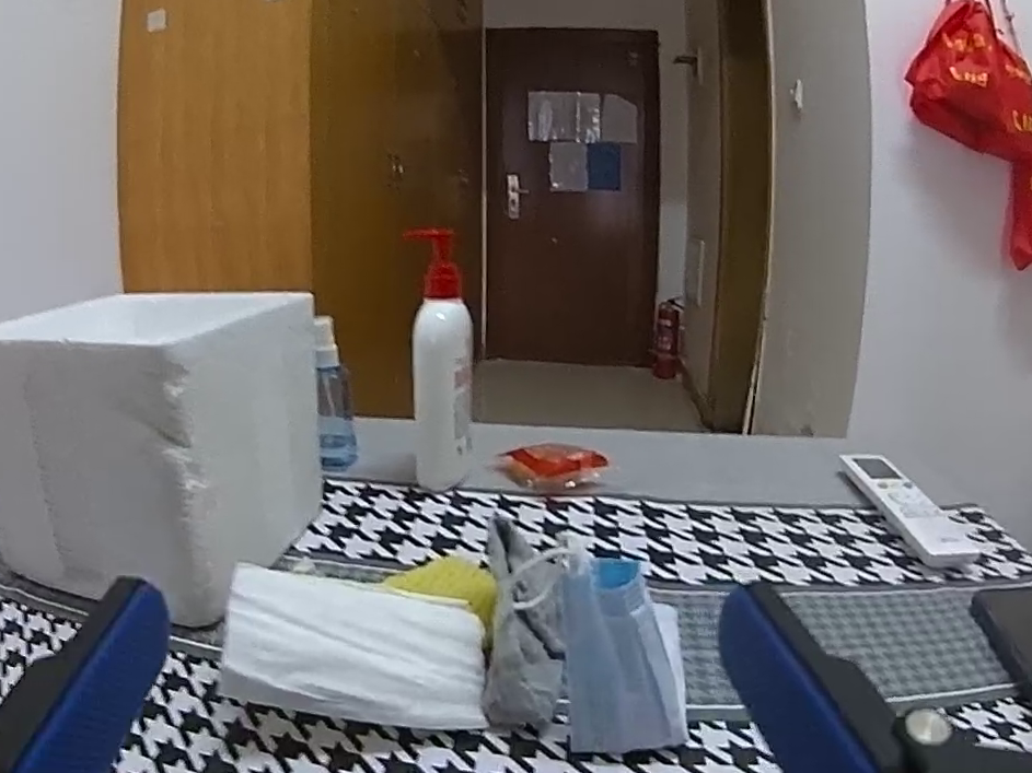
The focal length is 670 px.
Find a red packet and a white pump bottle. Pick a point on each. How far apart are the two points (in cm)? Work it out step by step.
Red packet: pixel (552, 464), depth ≈ 51.1 cm
White pump bottle: pixel (442, 393), depth ≈ 49.7 cm
Difference across the image ≈ 10.1 cm
Depth difference = 51.1 − 49.7 = 1.4 cm
Distance = √(difference across the image² + depth difference²) = √(10.1² + 1.4²) = 10.2 cm
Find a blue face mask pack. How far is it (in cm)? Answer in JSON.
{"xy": [623, 666], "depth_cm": 23.6}
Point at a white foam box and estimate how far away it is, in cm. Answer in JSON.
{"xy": [136, 447], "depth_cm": 30.7}
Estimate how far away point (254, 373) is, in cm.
37.0
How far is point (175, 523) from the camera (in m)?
0.32
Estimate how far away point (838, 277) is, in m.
1.36
